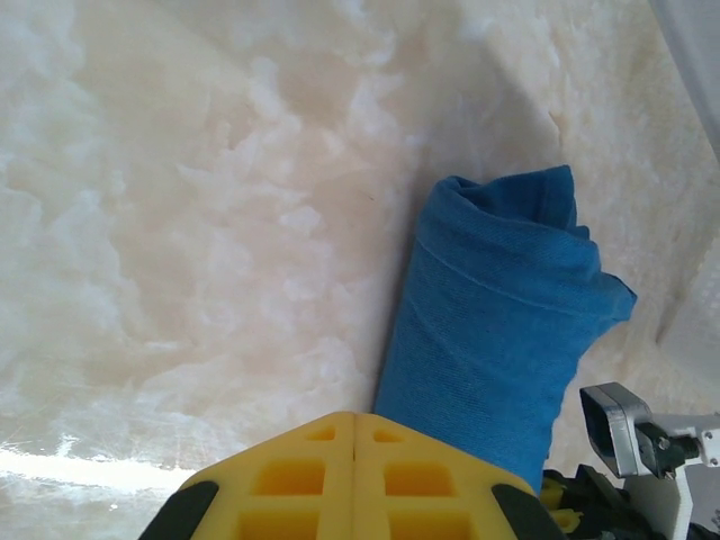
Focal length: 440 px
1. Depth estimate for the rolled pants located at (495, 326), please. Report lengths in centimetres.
19.8 cm.
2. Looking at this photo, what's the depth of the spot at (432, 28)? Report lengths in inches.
8.8 in.
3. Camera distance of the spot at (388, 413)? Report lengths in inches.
9.5 in.
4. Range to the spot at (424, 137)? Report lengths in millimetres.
239 mm.
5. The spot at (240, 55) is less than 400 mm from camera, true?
Yes.
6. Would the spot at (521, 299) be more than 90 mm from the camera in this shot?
Yes.
